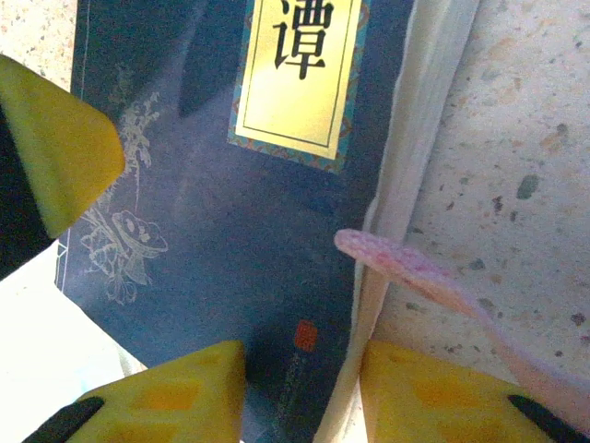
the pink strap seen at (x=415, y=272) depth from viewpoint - 8.7 centimeters
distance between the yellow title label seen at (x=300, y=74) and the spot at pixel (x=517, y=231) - 6.0 centimeters
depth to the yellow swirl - Not in frame
